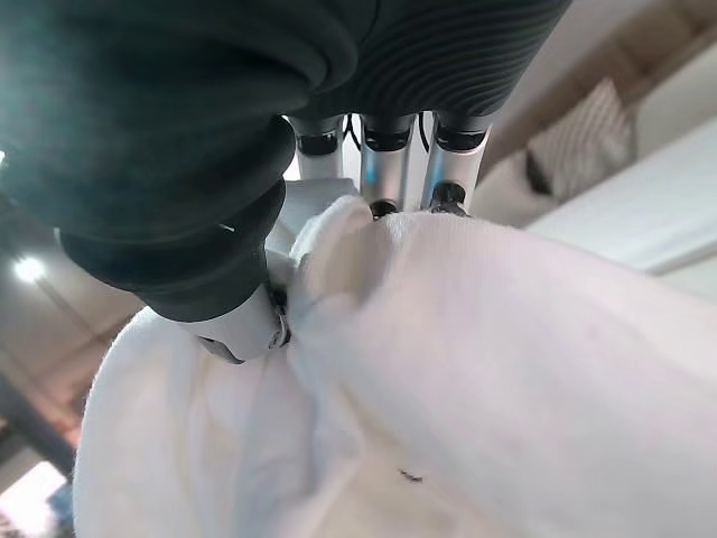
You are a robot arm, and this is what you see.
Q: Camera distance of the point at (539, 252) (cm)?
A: 8.9 centimeters
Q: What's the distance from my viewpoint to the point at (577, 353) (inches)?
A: 3.2 inches
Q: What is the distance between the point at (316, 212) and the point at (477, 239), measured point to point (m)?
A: 0.057 meters
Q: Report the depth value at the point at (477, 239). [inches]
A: 3.5 inches
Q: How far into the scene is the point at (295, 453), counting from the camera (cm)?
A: 9.1 centimeters
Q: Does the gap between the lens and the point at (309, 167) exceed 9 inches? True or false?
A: false
